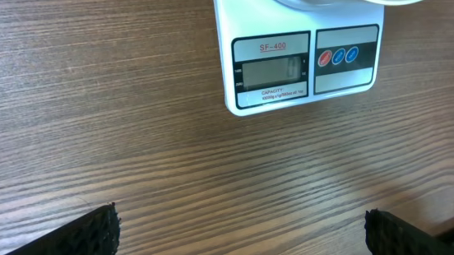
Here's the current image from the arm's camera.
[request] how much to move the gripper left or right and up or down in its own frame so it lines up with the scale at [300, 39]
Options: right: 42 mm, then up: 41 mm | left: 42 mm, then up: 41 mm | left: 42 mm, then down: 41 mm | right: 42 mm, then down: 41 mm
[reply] right: 42 mm, then up: 41 mm
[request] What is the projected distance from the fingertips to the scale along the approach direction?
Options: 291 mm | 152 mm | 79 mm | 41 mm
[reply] 152 mm
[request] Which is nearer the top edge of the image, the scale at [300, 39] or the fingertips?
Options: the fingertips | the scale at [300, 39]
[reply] the scale at [300, 39]
